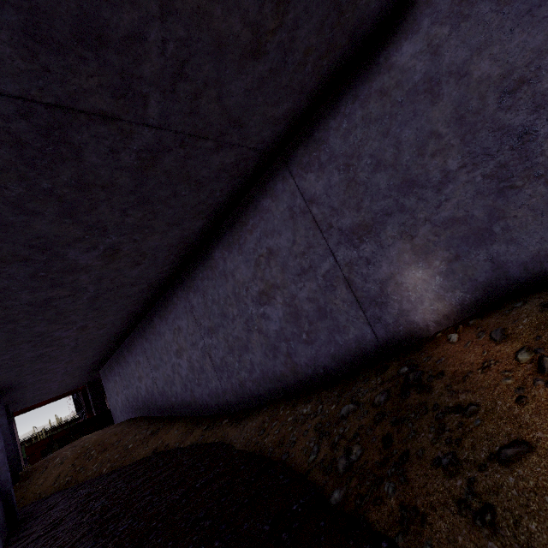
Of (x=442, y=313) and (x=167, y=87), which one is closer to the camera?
(x=167, y=87)

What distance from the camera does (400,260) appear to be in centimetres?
296

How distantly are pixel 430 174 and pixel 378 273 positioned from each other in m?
1.12

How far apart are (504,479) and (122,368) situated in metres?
12.8

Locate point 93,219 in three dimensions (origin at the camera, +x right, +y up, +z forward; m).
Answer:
(-2.25, 0.68, 3.43)

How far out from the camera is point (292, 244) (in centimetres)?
396

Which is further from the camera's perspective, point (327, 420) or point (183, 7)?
point (327, 420)

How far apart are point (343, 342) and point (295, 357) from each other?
3.18 feet

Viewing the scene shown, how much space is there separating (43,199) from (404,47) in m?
3.87

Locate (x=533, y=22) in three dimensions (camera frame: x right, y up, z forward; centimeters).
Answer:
(192, 185, 202)

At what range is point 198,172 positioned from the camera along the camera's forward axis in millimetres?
3457

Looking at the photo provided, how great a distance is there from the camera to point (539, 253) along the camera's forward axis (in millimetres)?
2199

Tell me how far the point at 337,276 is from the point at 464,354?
5.37 feet

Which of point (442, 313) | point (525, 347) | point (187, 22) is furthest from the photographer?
point (442, 313)

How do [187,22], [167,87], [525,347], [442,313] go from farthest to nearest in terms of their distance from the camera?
1. [442,313]
2. [167,87]
3. [187,22]
4. [525,347]

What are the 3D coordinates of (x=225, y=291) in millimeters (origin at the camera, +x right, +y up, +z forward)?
(-939, -341, 5320)

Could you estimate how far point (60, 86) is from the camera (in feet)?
6.47

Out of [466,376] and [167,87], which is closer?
[466,376]

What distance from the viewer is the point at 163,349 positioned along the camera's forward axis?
795 centimetres

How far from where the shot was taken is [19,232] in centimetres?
309

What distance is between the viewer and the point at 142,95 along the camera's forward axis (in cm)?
228

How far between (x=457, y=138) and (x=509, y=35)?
735mm

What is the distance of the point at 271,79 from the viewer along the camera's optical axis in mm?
2666
